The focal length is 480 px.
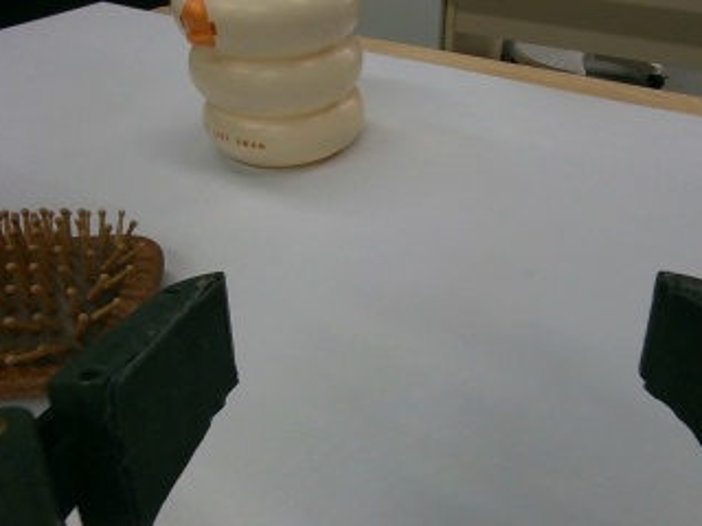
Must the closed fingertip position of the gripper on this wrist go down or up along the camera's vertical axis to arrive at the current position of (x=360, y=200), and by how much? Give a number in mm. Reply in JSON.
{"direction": "up", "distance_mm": 42}

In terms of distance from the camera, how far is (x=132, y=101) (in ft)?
1.264

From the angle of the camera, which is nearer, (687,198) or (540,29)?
(687,198)

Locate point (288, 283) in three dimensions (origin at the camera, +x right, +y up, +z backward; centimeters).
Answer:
(-2.8, -1.0, -22.3)

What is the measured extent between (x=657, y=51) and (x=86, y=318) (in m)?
1.431

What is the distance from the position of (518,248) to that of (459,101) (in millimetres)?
173

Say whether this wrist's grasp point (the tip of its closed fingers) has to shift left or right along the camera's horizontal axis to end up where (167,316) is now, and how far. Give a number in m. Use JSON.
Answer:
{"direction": "left", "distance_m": 0.048}

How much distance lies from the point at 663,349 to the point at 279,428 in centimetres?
12.6

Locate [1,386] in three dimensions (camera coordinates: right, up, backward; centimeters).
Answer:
(-12.2, -4.4, -17.9)

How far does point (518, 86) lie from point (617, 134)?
98mm

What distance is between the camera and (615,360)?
0.178m

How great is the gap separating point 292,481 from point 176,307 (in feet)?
0.319

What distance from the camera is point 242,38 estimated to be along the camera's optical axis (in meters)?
0.241

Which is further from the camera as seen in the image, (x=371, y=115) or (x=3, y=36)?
(x=3, y=36)

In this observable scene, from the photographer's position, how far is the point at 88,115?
370mm

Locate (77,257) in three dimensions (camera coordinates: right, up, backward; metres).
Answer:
(-0.114, 0.002, -0.211)

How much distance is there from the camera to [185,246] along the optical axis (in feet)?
0.813

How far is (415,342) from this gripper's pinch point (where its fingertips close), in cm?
8.5

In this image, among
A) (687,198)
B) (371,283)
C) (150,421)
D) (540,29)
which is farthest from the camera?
(540,29)

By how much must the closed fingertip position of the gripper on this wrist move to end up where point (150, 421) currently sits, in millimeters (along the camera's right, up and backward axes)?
(-48, -16, 41)

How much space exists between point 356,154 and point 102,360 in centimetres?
25.6

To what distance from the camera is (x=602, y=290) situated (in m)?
0.206

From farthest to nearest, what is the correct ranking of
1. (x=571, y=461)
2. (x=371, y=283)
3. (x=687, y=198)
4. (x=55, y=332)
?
1. (x=687, y=198)
2. (x=371, y=283)
3. (x=55, y=332)
4. (x=571, y=461)

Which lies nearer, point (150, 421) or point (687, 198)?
point (150, 421)

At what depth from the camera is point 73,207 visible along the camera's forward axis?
280 millimetres

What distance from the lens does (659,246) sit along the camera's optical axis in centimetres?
22.4

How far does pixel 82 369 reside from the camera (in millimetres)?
66
